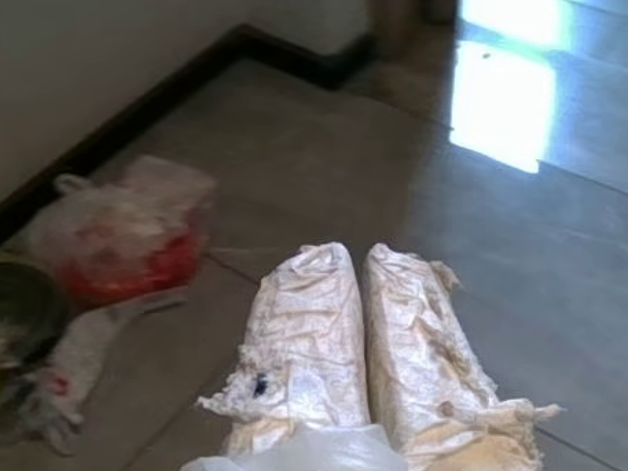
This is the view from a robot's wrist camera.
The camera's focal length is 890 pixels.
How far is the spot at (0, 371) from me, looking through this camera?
0.887 m.
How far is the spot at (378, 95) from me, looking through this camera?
1.329 m.
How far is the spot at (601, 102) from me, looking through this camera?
1.290 m.
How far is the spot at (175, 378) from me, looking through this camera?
0.962 m.
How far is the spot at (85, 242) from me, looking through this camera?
0.995 m.
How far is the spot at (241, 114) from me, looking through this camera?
1.312 m.
